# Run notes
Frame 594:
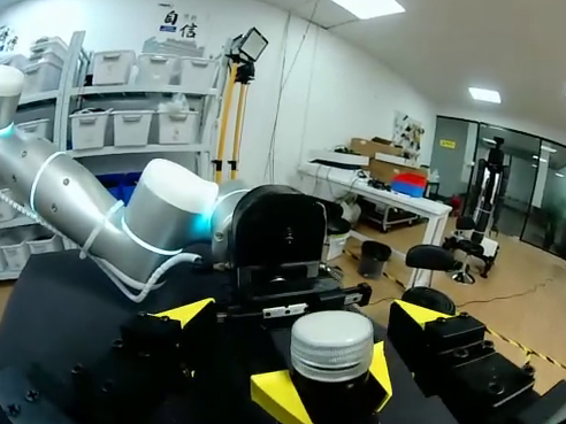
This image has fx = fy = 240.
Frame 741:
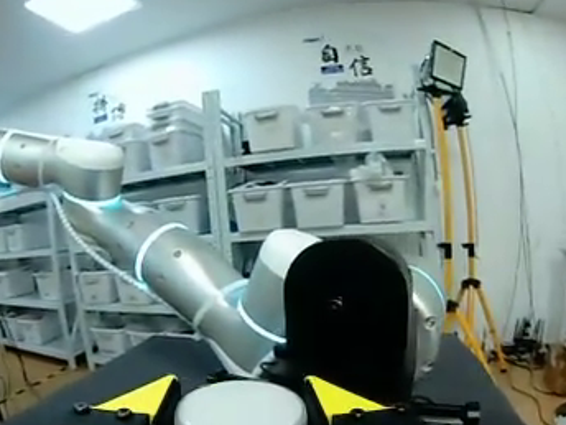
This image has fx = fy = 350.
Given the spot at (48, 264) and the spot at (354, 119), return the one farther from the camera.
the spot at (48, 264)

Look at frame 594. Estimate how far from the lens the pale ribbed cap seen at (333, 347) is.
~0.09 m

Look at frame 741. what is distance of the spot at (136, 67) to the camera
~2.63 m

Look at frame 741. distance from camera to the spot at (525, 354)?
~1.85 m

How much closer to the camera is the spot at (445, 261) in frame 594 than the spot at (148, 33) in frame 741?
1.34 m

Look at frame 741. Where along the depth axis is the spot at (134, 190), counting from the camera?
~2.26 m

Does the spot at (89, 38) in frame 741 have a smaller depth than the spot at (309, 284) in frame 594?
no

